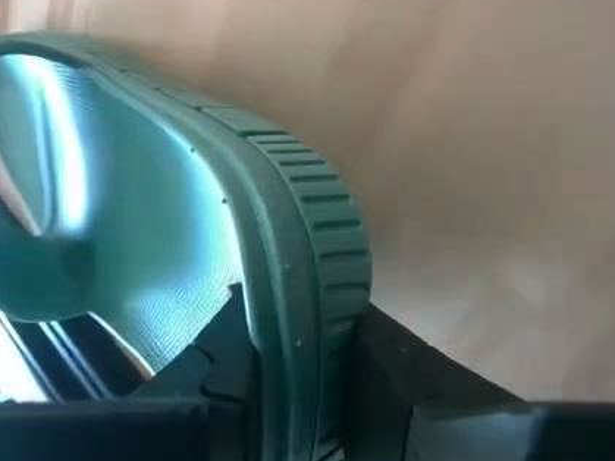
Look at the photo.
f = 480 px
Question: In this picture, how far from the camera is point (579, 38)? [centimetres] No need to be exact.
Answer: 11 cm

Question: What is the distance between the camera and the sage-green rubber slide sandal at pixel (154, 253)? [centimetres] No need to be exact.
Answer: 17 cm

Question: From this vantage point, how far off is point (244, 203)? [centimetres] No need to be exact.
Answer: 8 cm

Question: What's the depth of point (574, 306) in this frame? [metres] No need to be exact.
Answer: 0.12 m

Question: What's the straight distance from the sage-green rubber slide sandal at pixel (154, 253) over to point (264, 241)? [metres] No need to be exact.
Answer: 0.10 m

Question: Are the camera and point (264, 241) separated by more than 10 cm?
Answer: no

